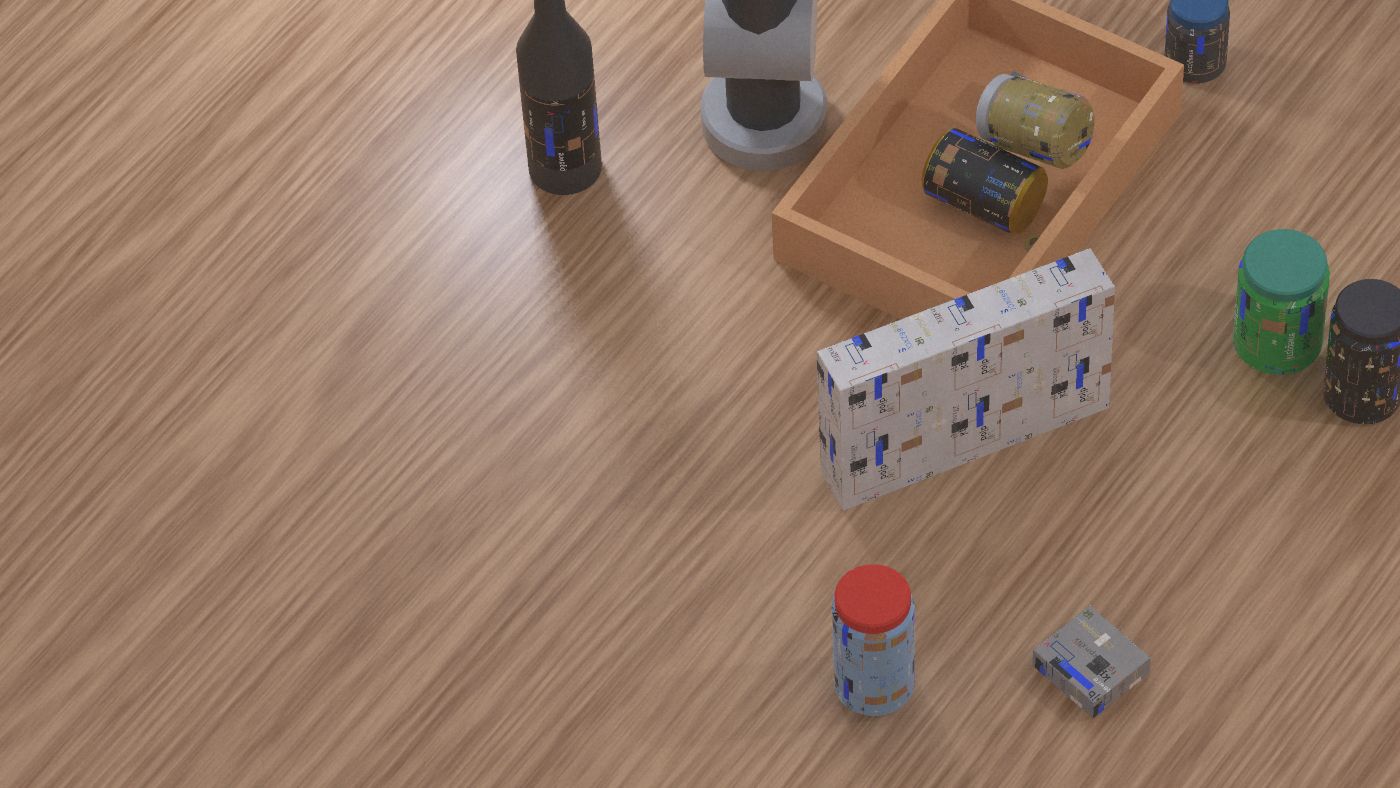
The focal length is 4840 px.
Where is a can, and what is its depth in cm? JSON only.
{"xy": [984, 181], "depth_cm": 487.2}
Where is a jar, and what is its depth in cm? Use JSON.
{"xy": [1364, 353], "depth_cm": 466.3}
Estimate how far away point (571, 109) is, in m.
4.868
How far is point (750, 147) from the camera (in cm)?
495.6
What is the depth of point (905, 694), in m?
4.567
